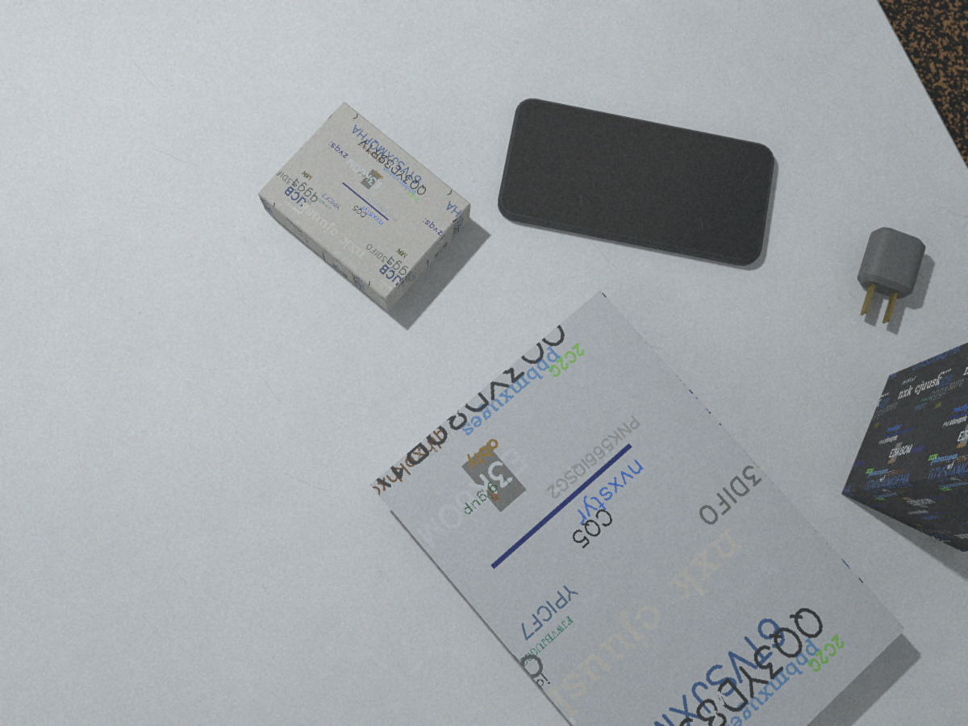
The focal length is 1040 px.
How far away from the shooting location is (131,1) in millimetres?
587

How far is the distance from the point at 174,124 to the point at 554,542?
307 millimetres

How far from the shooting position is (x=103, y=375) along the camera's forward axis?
1.791 ft

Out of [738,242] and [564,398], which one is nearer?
[564,398]

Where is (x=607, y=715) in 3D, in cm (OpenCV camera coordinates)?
(6.0, 17.0, 50.2)

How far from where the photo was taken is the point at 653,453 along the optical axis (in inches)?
20.75

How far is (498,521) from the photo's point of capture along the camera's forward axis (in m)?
0.517

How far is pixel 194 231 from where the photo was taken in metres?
0.563

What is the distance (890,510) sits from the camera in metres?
0.536

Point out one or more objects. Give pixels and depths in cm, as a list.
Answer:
- box [365,206]: 54.2 cm
- book [633,543]: 51.8 cm

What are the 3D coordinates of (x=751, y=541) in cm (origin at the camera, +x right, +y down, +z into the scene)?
(13.4, 8.9, 52.1)

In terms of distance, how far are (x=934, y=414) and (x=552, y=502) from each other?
0.604ft

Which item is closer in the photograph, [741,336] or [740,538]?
[740,538]

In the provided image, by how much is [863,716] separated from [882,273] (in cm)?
23.1

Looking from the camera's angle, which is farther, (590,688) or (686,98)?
(686,98)

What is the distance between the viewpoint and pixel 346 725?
51.8cm

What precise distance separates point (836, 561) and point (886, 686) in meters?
0.074

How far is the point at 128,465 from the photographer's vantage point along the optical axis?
21.17 inches
